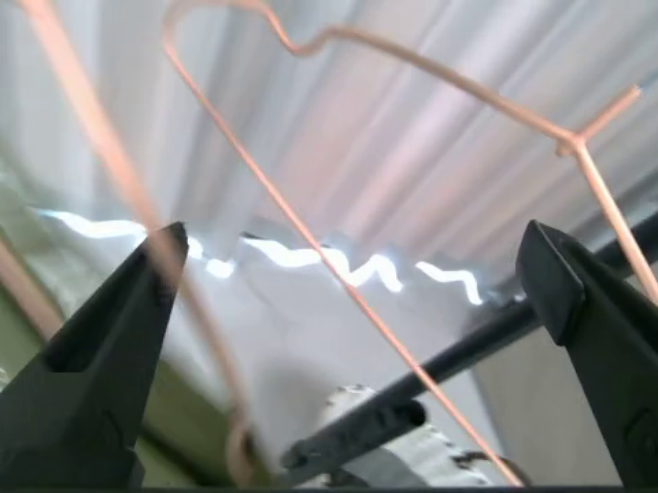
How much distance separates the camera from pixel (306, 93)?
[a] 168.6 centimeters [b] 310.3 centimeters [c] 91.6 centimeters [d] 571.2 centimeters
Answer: [c] 91.6 centimeters
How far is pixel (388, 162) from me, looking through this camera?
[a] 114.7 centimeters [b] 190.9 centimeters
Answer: [a] 114.7 centimeters
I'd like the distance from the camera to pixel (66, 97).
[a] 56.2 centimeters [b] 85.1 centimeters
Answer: [b] 85.1 centimeters
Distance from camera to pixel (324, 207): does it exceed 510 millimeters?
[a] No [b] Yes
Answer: [b] Yes
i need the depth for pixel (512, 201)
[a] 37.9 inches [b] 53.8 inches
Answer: [b] 53.8 inches
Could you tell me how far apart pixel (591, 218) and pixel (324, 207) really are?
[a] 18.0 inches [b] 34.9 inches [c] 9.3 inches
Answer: [b] 34.9 inches
